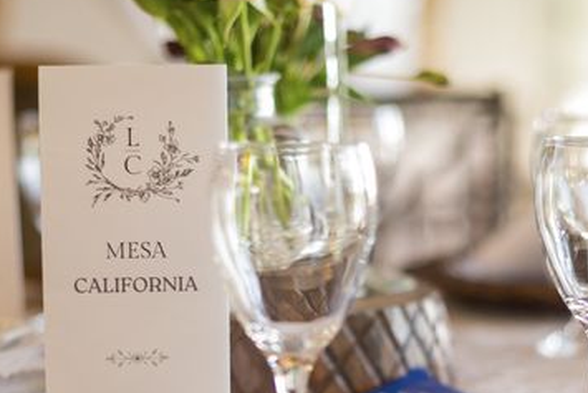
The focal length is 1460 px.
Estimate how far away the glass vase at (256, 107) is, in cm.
129.2
